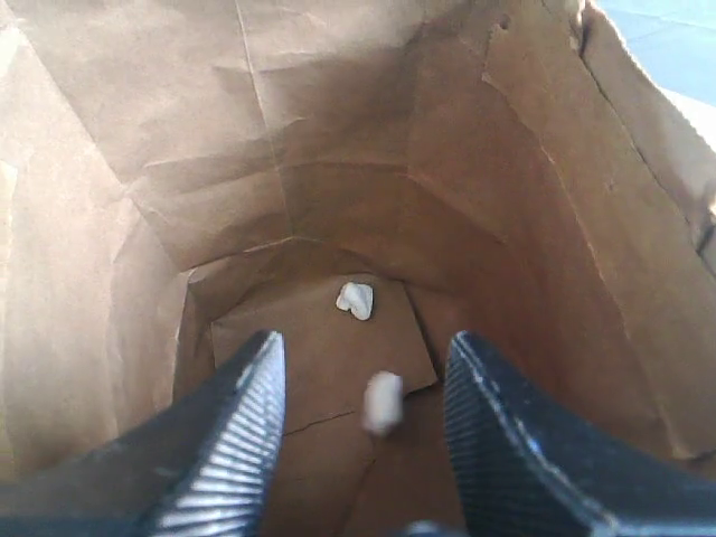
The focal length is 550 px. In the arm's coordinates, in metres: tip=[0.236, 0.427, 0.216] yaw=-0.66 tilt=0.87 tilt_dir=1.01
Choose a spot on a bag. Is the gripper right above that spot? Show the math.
Bag: pixel (336, 167)
Spot straight below the gripper: (396, 496)
Offset right in the image: about -0.023 m
Offset up in the image: about 0.145 m
Image right, in the arm's axes = (cos(yaw), sin(yaw)) = (cos(-0.66), sin(-0.66)) = (0.790, -0.613)
Image up, in the arm's axes = (-sin(yaw), cos(yaw)) = (0.613, 0.790)
Move = offset right * image right + offset up * image up = -0.023 * (0.790, -0.613) + 0.145 * (0.613, 0.790) = (0.071, 0.129) m
New position = tip + move = (0.236, 0.427) + (0.071, 0.129) = (0.307, 0.556) m
Length of the move = sqrt(0.071^2 + 0.129^2) = 0.147 m
Lined up (within 0.02 m)? 0.147 >= 0.02, so no
